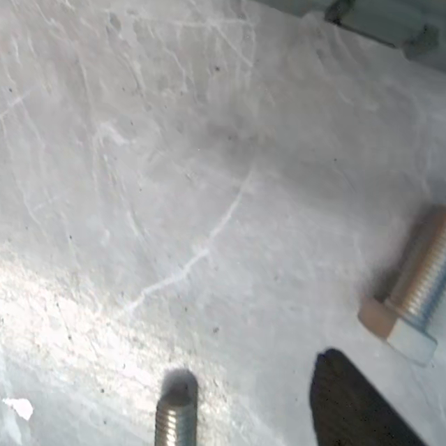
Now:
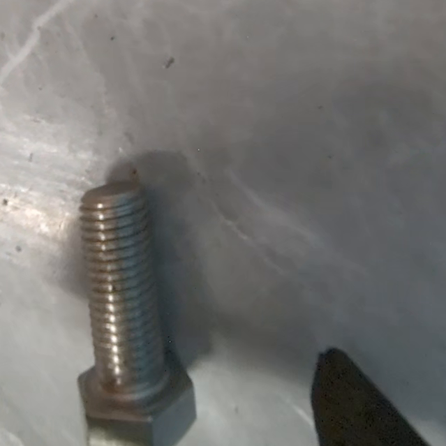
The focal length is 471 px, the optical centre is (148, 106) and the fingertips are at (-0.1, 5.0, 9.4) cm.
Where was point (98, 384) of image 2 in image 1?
out of view
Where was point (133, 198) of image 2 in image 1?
[190, 411]
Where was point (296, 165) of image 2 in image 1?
[278, 400]
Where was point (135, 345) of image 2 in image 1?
out of view
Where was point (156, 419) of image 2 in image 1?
out of view
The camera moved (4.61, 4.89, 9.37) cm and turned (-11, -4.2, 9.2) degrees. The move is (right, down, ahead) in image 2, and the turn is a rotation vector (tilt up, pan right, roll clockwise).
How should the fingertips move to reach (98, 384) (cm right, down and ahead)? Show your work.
In image 1: out of view, so can't triangulate
Depth: about 10.3 cm
Right of the camera: about -1.1 cm
Down from the camera: about 5.7 cm
From the fingertips = (right, down, depth) - fingertips = (-1.1, 5.7, 10.3) - (-0.1, 5.0, 9.4) = (-1.0, 0.7, 0.9) cm
Between the fingers? yes
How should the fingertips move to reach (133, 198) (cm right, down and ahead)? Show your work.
In image 1: (190, 411)
Lens distortion: small
With the camera's turn undone = (190, 411) rotated by (11, 4.2, -9.2) degrees = (257, 287)
Disparity in x = 257 - 133 = 124 px
Pixels from centre = 257 - 148 = 109 px
Depth = (focal length * move right - pixels from centre * move ahead) / disparity = (471 * 4.61 - 109 * 9.37) / 124 = (2171.31 - 1021.33) / 124 = 1149.98 / 124 = 9.3 cm
Right of the camera = (x - centre x) * depth / focal length = (133 - 148) * 9.3 / 471 = -0.3 cm
Down from the camera = (y - centre y) * depth / focal length = (198 - 106) * 9.3 / 471 = 1.8 cm
From the fingertips = (right, down, depth) - fingertips = (-0.3, 1.8, 9.3) - (-0.1, 5.0, 9.4) = (-0.2, -3.2, -0.1) cm
Between the fingers? no
